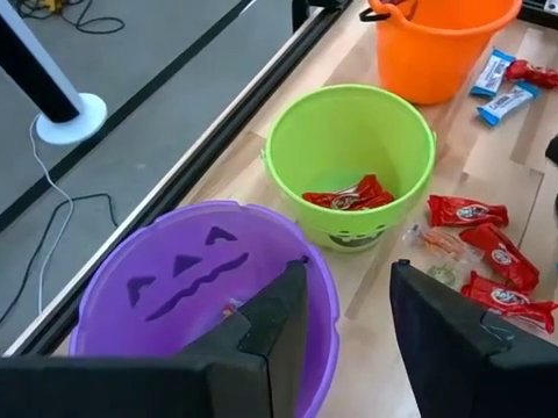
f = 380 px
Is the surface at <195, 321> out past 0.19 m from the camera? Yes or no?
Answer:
yes
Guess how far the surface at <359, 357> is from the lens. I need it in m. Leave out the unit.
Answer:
0.346
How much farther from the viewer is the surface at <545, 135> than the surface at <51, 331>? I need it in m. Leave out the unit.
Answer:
0.060
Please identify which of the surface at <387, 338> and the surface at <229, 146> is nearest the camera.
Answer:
surface at <387, 338>
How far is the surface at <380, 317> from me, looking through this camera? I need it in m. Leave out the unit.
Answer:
0.361
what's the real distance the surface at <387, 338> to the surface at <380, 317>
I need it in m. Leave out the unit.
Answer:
0.021
